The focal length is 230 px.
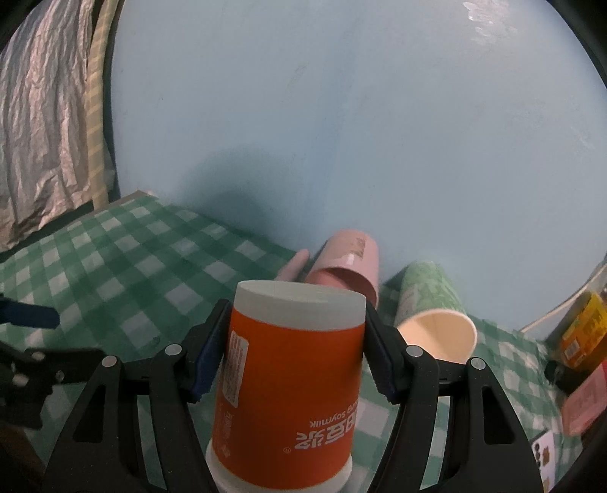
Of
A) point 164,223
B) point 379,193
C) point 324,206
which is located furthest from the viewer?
point 164,223

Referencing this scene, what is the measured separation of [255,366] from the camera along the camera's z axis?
0.249ft

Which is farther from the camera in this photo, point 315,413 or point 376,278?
point 376,278

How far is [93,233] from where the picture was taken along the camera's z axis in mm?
262

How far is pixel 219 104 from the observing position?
27.7 centimetres

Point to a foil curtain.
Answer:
(42, 125)

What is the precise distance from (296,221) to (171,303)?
19.0 centimetres

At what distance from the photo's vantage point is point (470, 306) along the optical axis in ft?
0.881

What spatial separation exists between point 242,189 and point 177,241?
0.119 metres

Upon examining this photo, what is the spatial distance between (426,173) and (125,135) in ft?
1.848

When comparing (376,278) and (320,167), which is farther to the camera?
(320,167)

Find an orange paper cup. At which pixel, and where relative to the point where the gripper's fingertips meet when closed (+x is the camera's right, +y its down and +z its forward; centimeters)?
[288,387], offset (-0.3, 1.2, -5.8)

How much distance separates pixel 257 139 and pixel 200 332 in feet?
0.864

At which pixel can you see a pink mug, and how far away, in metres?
(342,273), 0.213 metres

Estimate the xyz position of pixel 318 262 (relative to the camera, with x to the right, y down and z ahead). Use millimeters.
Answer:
(23, 15, 227)

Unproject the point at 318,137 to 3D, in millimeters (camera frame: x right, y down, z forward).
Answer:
(28, -129, 255)

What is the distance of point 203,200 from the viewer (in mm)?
361

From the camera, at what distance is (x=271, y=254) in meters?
0.314

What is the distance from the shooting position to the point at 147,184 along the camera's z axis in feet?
1.330

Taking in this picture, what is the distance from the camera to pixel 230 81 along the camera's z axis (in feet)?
0.837

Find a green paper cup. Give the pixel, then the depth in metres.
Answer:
[433, 315], 0.158 metres
